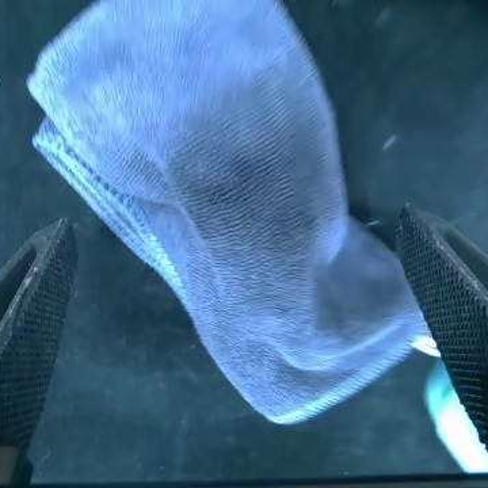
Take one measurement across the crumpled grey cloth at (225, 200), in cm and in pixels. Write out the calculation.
Real size ≈ 8.9 cm
Endpoints: (148, 265), (333, 111)
Apparent size = √((333 - 148)² + (265 - 111)²) = 241 px
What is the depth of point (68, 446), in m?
0.220
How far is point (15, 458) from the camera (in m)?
0.061
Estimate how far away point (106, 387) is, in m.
0.208
